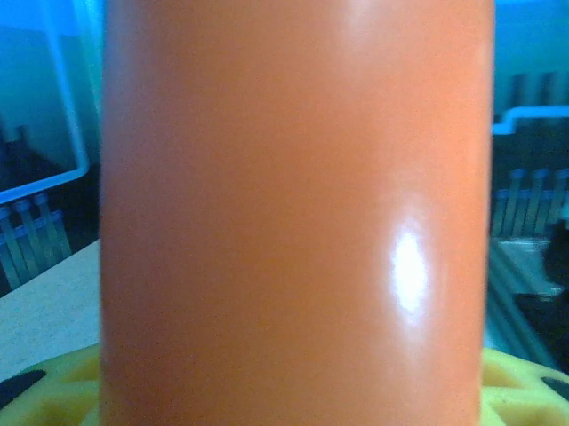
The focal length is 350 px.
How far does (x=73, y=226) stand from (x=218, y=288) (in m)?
0.749

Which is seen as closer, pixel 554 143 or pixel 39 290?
pixel 39 290

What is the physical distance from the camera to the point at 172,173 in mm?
45

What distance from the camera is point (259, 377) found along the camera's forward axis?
44 mm

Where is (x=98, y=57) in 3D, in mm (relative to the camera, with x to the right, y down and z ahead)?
(-369, -308, 679)

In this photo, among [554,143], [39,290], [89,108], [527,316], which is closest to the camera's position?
[527,316]

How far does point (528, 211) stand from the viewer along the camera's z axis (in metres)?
0.633

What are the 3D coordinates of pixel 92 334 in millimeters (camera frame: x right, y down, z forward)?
(-251, 159, 446)

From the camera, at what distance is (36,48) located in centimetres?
58.4

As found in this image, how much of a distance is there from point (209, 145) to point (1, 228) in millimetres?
659

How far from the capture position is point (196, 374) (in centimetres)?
4.5

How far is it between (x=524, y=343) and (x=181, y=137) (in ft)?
1.661

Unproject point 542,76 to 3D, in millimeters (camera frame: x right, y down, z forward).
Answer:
(423, -223, 561)

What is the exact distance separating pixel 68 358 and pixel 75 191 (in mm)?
714

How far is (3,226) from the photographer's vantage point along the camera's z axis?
0.539 m

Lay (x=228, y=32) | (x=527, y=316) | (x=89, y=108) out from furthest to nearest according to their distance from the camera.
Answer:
1. (x=89, y=108)
2. (x=527, y=316)
3. (x=228, y=32)

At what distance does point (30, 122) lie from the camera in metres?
0.579

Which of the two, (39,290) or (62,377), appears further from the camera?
(39,290)

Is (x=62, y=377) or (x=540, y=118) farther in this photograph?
(x=540, y=118)

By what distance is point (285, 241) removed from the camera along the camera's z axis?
0.142 ft

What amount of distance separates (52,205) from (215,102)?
716 millimetres

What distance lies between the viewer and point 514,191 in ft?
2.053

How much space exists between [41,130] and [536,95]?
848mm
